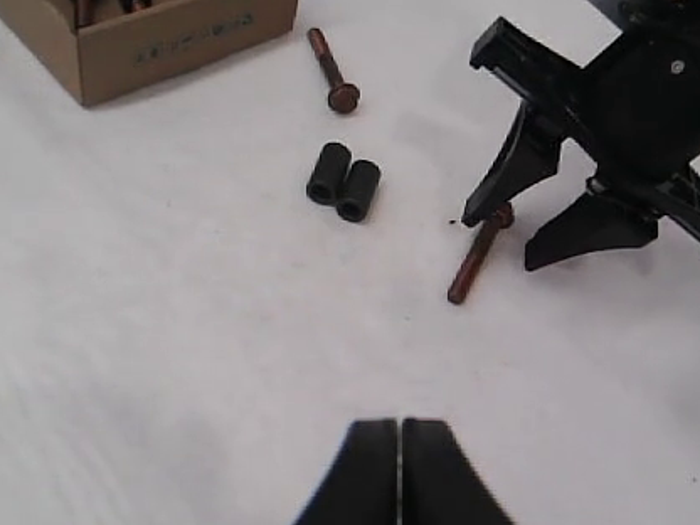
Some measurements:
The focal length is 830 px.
(1) Say the depth of the bolt at x=477, y=258.
Solution: ~46 cm
(2) At what distance from the camera does the point at x=389, y=433 appear?
Solution: ~11 cm
(3) Depth check: which is nearer the camera, the point at x=608, y=451 or the point at x=347, y=76?
Solution: The point at x=608, y=451
(4) the camera and the point at x=137, y=520 less than 50 cm apart? (yes/no)
Solution: Yes
(5) Tell me the distance from the viewpoint to the point at x=283, y=337.
Solution: ~41 cm
(6) Work out how far the point at x=640, y=4 is from the camera's viewpoint.
Solution: ~34 cm
